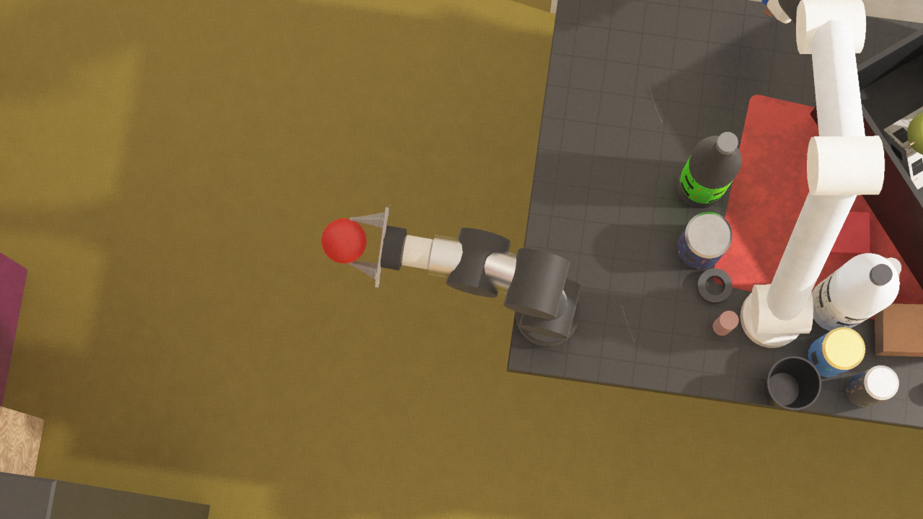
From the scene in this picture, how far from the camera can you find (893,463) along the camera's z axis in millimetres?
3276

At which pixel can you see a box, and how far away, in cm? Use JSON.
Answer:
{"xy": [854, 235], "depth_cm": 271.2}

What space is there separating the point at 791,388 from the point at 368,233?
1.016 m

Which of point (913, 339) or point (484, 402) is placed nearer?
point (913, 339)

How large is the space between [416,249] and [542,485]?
954mm

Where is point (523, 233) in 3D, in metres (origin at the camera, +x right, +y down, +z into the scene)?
(0.123, -0.051, 3.360)

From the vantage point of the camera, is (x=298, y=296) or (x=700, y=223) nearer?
(x=700, y=223)

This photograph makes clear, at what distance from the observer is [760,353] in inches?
106.39

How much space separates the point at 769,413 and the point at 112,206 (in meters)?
1.369

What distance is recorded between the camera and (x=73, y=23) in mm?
3443

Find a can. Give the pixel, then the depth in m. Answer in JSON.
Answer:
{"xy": [704, 240], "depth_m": 2.622}

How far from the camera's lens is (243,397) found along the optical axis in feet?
10.857

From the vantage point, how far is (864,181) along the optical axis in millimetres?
2130

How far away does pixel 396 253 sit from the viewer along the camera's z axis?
246.0 centimetres

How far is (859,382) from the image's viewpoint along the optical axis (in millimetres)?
2592

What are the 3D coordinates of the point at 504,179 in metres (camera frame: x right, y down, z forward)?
(0.086, -0.162, 3.379)

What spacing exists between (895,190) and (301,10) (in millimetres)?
1374

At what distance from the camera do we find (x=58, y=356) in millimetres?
3326

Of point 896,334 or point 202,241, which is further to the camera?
point 202,241
